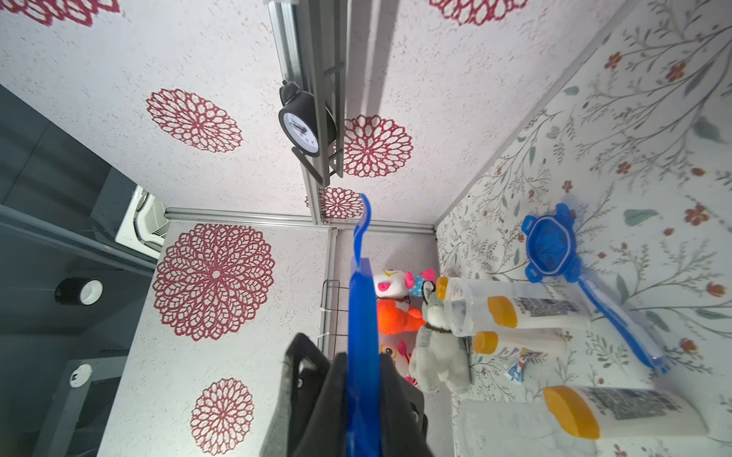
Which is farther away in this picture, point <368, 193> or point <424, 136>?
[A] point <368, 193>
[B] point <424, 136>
A
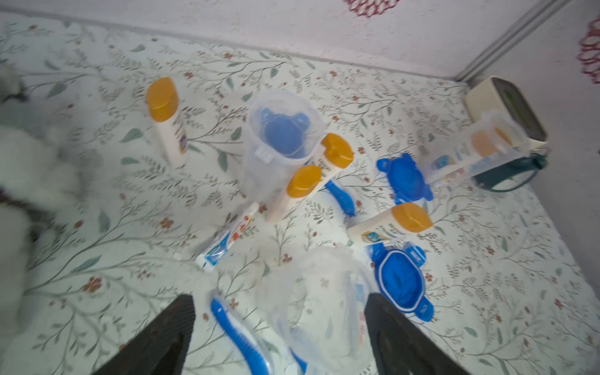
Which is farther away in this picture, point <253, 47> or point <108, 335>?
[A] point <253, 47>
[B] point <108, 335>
A
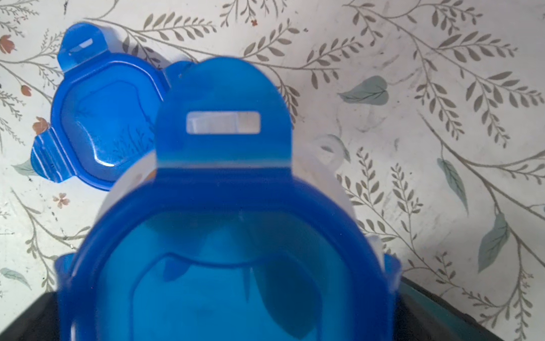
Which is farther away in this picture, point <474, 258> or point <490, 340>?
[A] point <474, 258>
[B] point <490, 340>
A
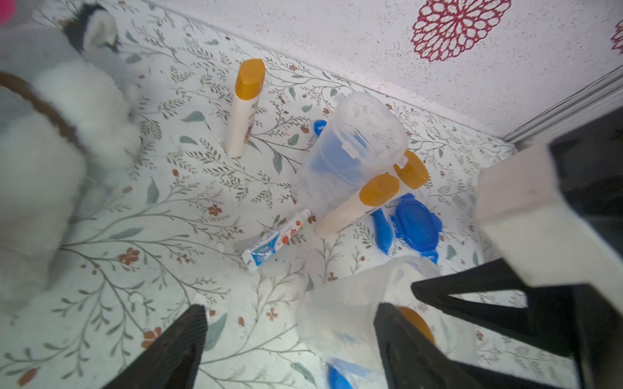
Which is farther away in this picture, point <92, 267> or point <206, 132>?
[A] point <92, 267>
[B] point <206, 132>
B
